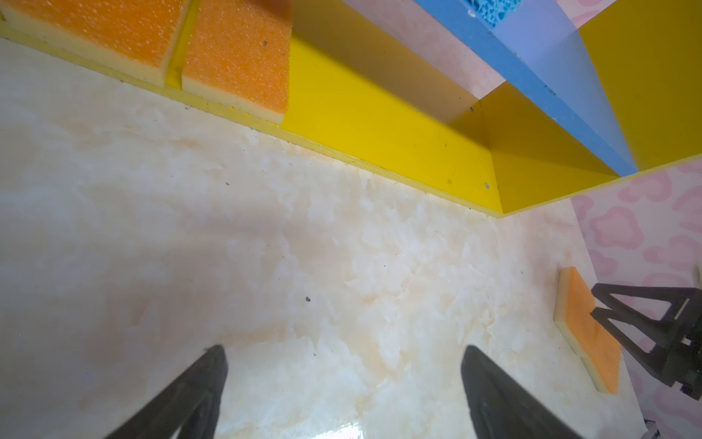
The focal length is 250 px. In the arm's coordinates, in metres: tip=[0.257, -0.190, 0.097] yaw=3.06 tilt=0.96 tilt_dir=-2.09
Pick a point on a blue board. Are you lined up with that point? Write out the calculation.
Blue board: at (523, 34)
Where the gripper would land, going straight down: (270, 344)
Error right in the image ≈ 0.108 m
Error up in the image ≈ 0.178 m
Image right, in the arm's axes = (cos(yaw), sin(yaw)) = (cos(3.06), sin(3.06)) = (-0.997, 0.082)
Image up, in the arm's axes = (-sin(yaw), cos(yaw)) = (-0.082, -0.997)
Move = error right · image right + error up · image up = 0.108 · (-0.997, 0.082) + 0.178 · (-0.082, -0.997) = (-0.122, -0.169) m
Goal = tip + move = (0.257, -0.190) + (-0.122, -0.169) = (0.135, -0.359) m
Distance to move = √((-0.122)² + (-0.169)²) = 0.208 m
Lined up (within 0.02 m)? 0.208 ≥ 0.02, so no
